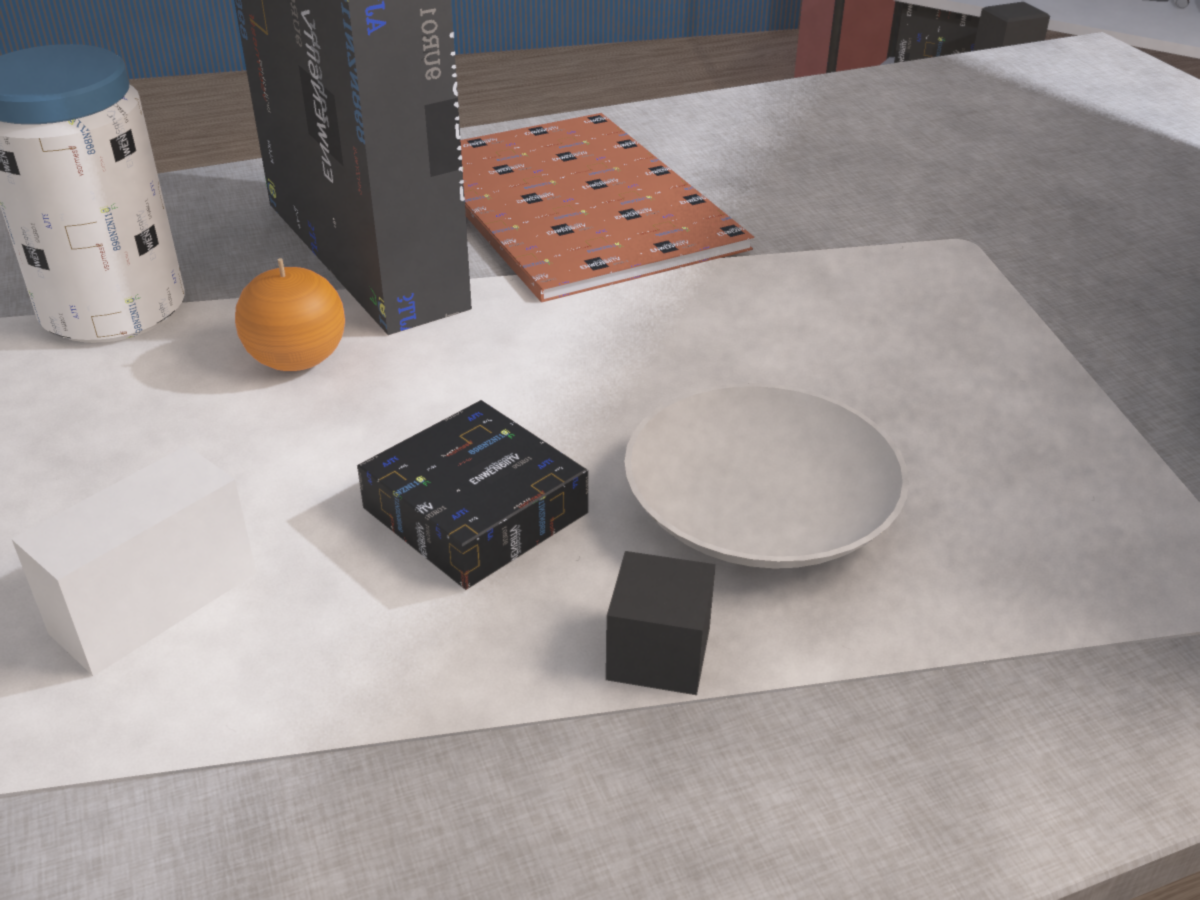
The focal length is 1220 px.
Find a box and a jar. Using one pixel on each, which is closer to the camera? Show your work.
Box: at (473, 492), depth: about 56.7 cm
Jar: at (84, 195), depth: about 65.5 cm
Depths: 56.7 < 65.5
Answer: box
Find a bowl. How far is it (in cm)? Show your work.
Location: (766, 474)
Edge pixels: (626, 475), (907, 475)
Size in the image = 907 - 626 = 281 px
Physical size: about 13.3 cm
Depth = focal length * physical size / size in the image = 1220 * 13.3 / 281 = 57.7 cm
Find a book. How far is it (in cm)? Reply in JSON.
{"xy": [587, 207], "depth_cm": 83.3}
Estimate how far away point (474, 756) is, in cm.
48.7
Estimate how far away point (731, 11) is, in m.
3.185
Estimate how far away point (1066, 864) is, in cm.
45.0
